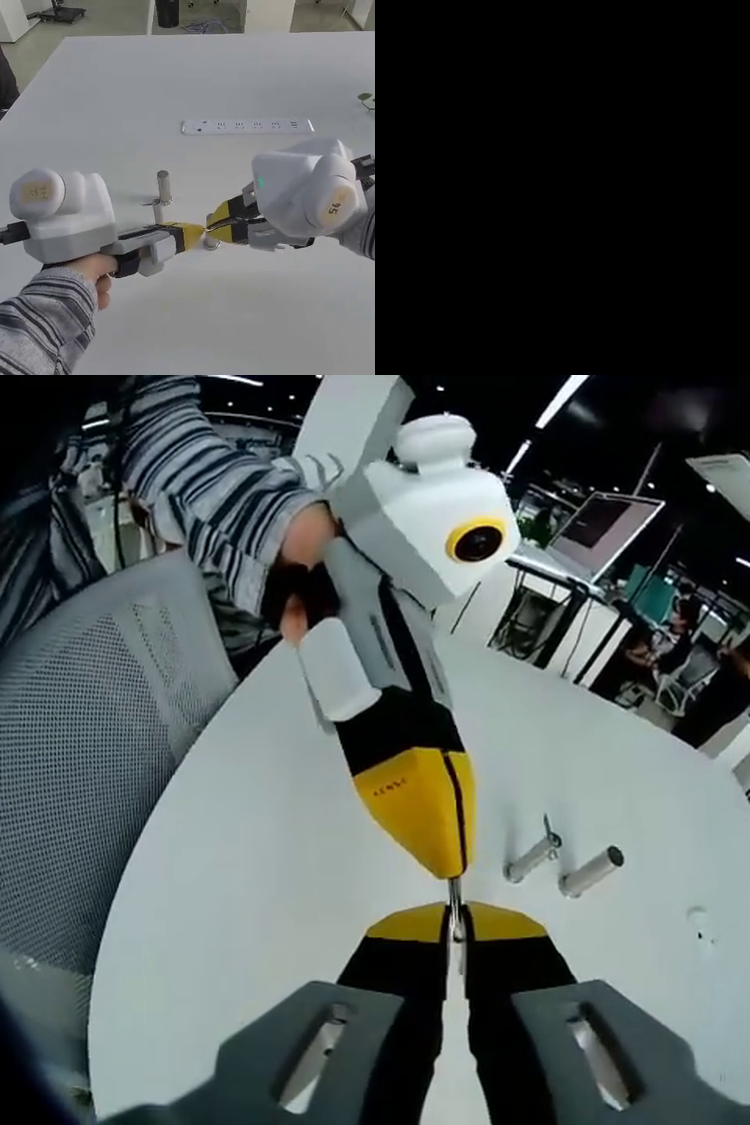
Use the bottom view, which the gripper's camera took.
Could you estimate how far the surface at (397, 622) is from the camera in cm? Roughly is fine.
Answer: about 14 centimeters
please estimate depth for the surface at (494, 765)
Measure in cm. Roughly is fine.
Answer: about 34 centimeters
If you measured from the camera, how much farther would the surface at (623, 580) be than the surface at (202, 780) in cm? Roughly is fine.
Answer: about 105 centimeters
